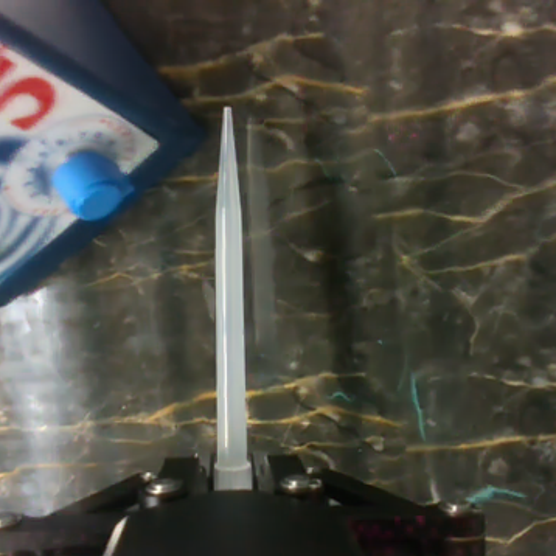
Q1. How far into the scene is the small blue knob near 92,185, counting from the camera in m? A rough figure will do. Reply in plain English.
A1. The camera sees the small blue knob near 92,185 at a depth of 0.23 metres.

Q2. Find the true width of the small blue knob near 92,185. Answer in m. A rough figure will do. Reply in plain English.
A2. From the image, the width of the small blue knob near 92,185 is estimated at 0.02 metres.

